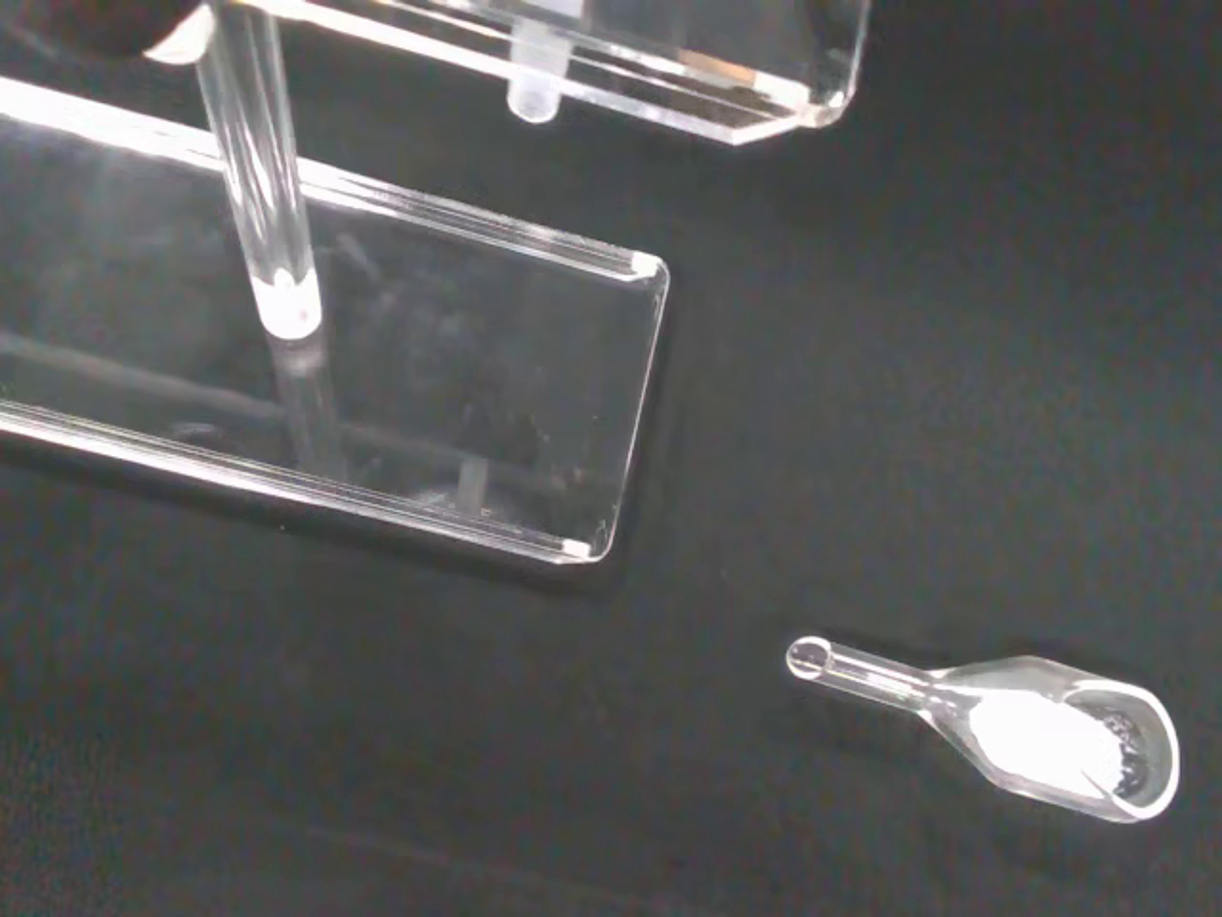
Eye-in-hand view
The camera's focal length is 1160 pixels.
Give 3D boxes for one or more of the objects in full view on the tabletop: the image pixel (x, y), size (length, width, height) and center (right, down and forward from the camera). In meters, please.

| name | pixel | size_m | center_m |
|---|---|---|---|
| clear glass weighing funnel | [1037, 728] | [0.104, 0.032, 0.022] | [0.100, 0.068, 0.309] |

